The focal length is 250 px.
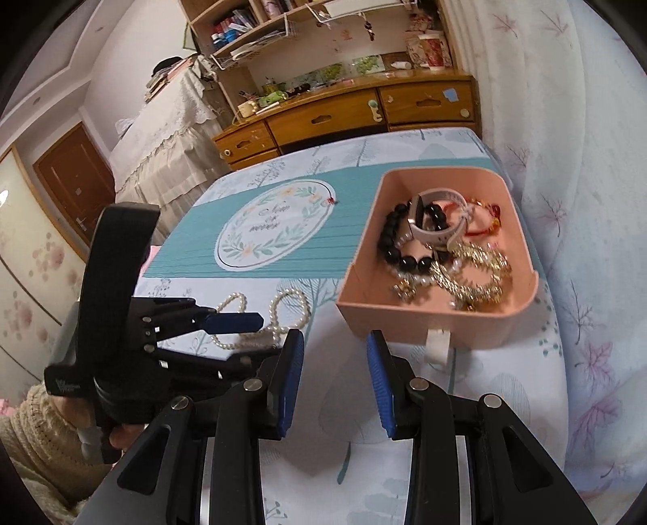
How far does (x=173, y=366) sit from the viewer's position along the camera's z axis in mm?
105

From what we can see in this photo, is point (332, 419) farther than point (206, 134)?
No

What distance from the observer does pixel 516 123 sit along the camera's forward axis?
0.378 meters

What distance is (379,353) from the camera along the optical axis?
10.3 centimetres

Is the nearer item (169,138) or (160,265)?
(160,265)

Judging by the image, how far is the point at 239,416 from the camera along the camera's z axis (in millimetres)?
61

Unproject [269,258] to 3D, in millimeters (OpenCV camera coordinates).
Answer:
(-79, -24, 298)

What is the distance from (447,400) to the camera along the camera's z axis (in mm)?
69

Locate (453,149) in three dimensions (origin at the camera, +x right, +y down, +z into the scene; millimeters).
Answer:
(198, -213, 337)

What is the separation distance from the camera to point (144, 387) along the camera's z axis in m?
0.081

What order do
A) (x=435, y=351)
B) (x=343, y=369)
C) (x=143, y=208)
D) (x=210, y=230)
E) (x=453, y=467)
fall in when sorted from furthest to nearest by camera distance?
1. (x=210, y=230)
2. (x=343, y=369)
3. (x=435, y=351)
4. (x=143, y=208)
5. (x=453, y=467)

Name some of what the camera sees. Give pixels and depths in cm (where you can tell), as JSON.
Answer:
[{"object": "black bead bracelet", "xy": [398, 242]}, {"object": "pink plastic open-fronted tray", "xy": [404, 323], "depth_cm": 15.5}, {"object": "pale-strapped watch", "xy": [437, 226]}]

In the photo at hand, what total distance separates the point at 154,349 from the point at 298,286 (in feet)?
0.528

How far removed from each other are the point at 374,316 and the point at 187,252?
0.390 m

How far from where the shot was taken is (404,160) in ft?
1.159

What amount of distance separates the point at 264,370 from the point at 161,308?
0.128m

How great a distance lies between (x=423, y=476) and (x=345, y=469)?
0.121 metres

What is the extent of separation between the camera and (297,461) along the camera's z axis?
14.3cm
